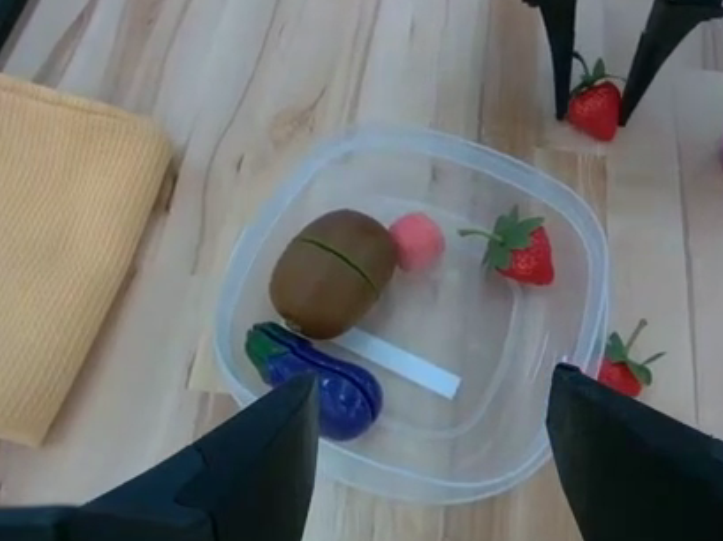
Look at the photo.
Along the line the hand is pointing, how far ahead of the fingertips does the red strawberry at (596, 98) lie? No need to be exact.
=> About 26 centimeters.
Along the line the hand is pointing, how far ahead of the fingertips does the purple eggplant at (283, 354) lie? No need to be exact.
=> About 14 centimeters.
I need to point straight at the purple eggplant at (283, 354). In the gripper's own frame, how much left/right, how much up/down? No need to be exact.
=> Left 5 centimeters, down 6 centimeters.
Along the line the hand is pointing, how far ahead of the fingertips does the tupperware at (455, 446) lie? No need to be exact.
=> About 14 centimeters.
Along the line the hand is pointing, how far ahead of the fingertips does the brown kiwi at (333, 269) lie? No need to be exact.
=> About 15 centimeters.
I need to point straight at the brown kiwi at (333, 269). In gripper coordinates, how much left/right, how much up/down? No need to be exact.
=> Left 3 centimeters, down 2 centimeters.
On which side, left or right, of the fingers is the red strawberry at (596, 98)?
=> Right.
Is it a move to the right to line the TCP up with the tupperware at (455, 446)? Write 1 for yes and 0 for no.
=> 1
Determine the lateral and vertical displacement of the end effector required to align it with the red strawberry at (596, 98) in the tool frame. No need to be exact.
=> Right 12 centimeters, up 5 centimeters.
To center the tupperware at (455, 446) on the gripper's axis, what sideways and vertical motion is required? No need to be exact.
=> Right 3 centimeters, down 11 centimeters.
